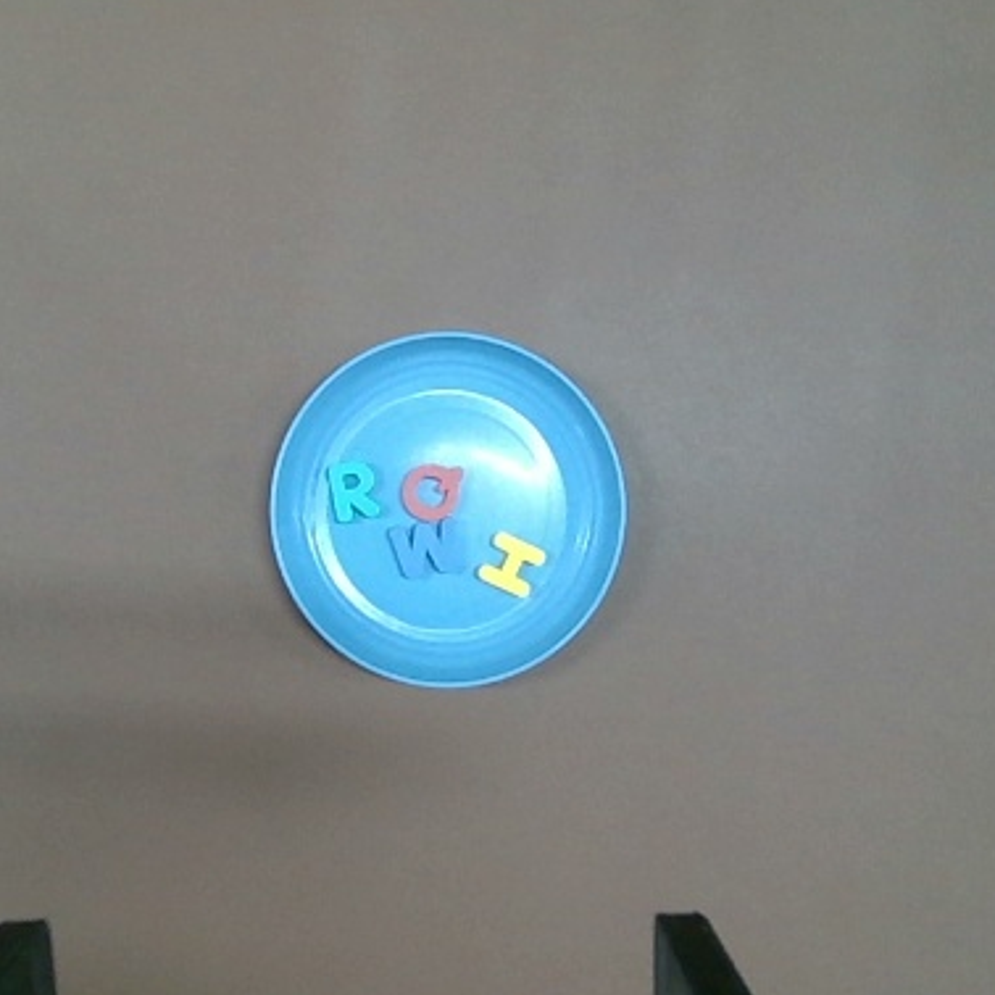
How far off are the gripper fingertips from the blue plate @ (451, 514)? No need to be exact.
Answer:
Roughly 43 cm
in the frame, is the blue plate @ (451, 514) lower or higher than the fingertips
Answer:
Higher
